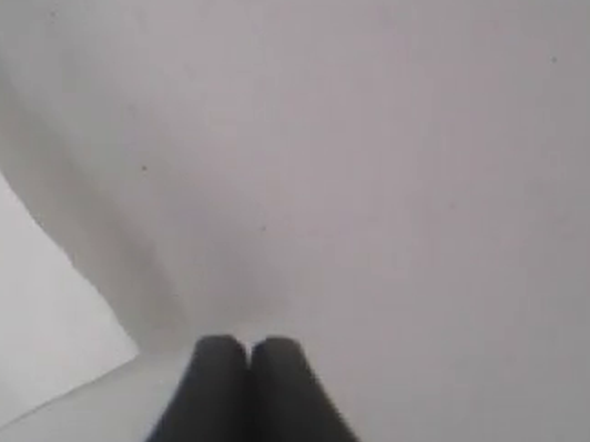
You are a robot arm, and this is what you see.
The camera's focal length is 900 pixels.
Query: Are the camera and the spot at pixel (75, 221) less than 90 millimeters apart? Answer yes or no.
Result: No
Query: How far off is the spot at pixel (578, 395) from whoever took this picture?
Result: 222 millimeters
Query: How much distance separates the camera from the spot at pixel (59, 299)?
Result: 218 millimeters
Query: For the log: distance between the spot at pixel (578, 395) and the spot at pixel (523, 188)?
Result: 52 millimeters
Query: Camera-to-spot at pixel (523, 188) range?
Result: 213 millimeters
